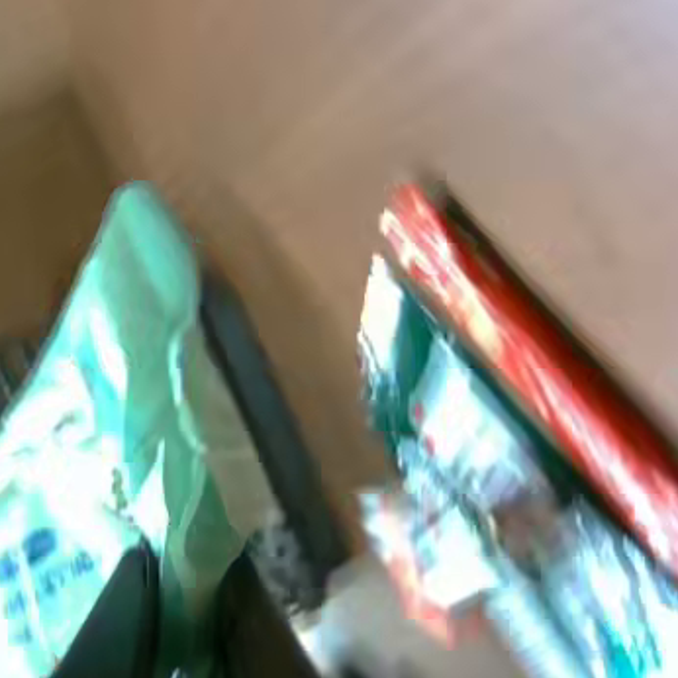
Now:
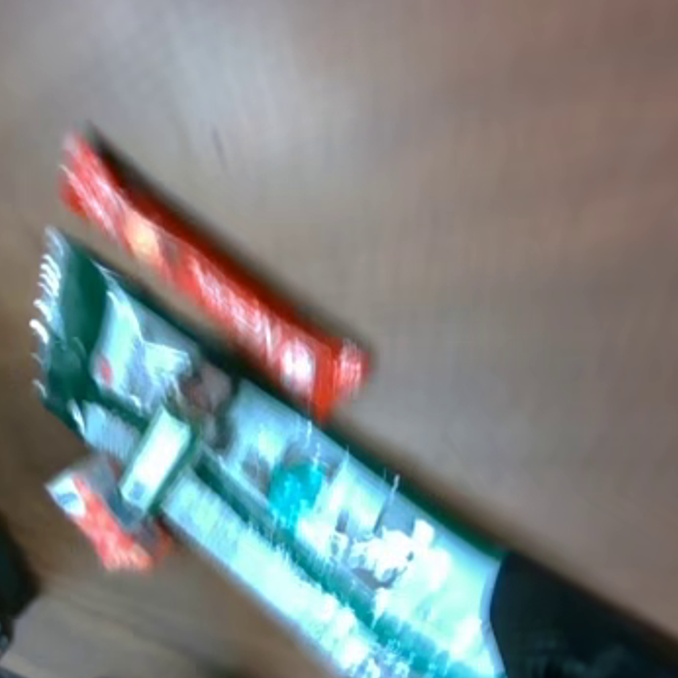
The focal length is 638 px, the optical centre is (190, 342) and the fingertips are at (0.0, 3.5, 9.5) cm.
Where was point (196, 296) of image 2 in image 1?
[534, 396]
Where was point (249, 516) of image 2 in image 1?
[578, 654]
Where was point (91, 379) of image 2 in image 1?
[408, 417]
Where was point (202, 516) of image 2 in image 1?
[525, 628]
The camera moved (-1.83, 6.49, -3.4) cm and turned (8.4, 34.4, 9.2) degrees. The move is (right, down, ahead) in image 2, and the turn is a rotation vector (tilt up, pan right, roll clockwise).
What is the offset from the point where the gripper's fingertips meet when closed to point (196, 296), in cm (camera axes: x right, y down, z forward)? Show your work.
Match in image 1: (534, 396)
Lens distortion: small
Corrected for the turn = (534, 396) rotated by (-8.4, -34.4, -9.2) degrees = (136, 461)
Shift in y = 461 − 296 = 165 px
Pixels from centre = 461 − 342 = 119 px
Depth = (focal length × move down − pixels from centre × move ahead) / shift = (638 × 6.49 − 119 × (-3.4)) / 165 = (4140.62 − (-404.6)) / 165 = 4545.22 / 165 = 27.5 cm
Right of the camera = (x − centre x) × depth / focal length = (196 − 190) × 27.5 / 638 = 0.3 cm
Down from the camera = (y − centre y) × depth / focal length = (296 − 342) × 27.5 / 638 = -2.0 cm
From the fingertips = (right, down, depth) − fingertips = (0.3, -2.0, 27.5) − (0.0, 3.5, 9.5) = (0.3, -5.5, 18.0) cm
Between the fingers? no
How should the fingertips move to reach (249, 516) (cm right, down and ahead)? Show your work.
Match in image 1: (578, 654)
Lens distortion: small
Corrected for the turn = (578, 654) rotated by (-8.4, -34.4, -9.2) degrees = (213, 682)
Shift in y = 682 − 516 = 166 px
Pixels from centre = 682 − 342 = 340 px
Depth = (focal length × move down − pixels from centre × move ahead) / shift = (638 × 6.49 − 340 × (-3.4)) / 166 = (4140.62 − (-1156)) / 166 = 5296.62 / 166 = 31.9 cm
Right of the camera = (x − centre x) × depth / focal length = (249 − 190) × 31.9 / 638 = 2.9 cm
Down from the camera = (y − centre y) × depth / focal length = (516 − 342) × 31.9 / 638 = 8.7 cm
From the fingertips = (right, down, depth) − fingertips = (2.9, 8.7, 31.9) − (0.0, 3.5, 9.5) = (2.9, 5.2, 22.4) cm
Between the fingers? no
